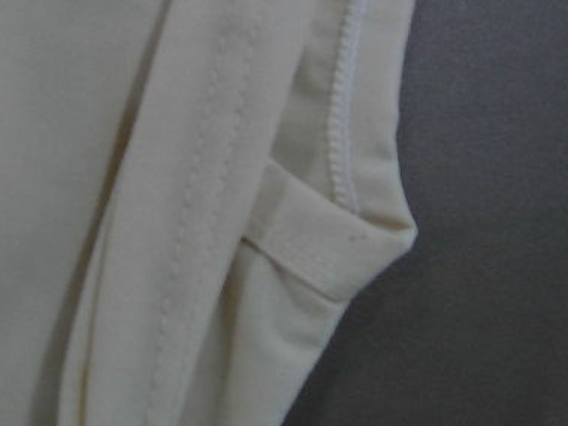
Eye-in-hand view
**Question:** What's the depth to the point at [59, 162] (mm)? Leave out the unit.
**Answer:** 141

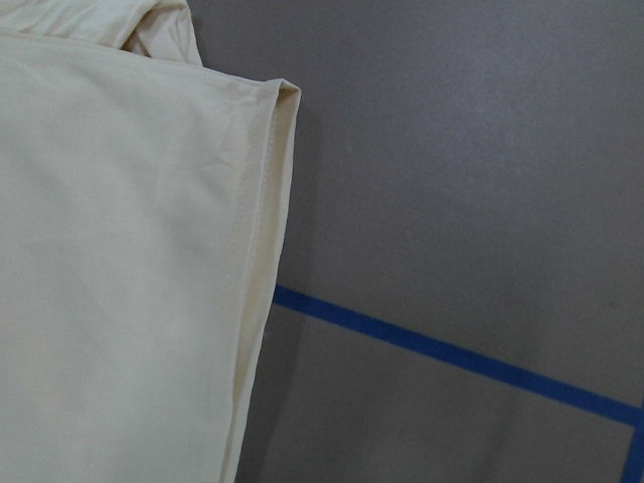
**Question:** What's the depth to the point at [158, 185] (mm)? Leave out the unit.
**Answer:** 251

